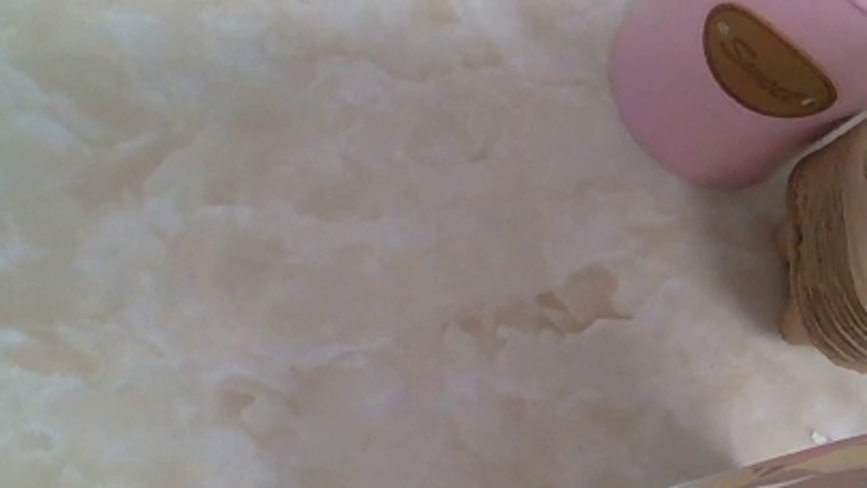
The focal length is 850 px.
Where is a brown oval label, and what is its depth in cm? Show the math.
Location: (769, 61)
Edges: (704, 24), (816, 114)
Size in the image = √((816 − 704)² + (114 − 24)²) = 144 px
Actual size ≈ 5.6 cm
Distance from the camera = focal length × actual size / size in the image = 850 × 5.6 / 144 = 33.1 cm
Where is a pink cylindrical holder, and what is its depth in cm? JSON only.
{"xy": [694, 93], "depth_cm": 34.9}
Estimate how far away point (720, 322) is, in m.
0.386
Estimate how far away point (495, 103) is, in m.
0.378
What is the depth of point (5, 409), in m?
0.287
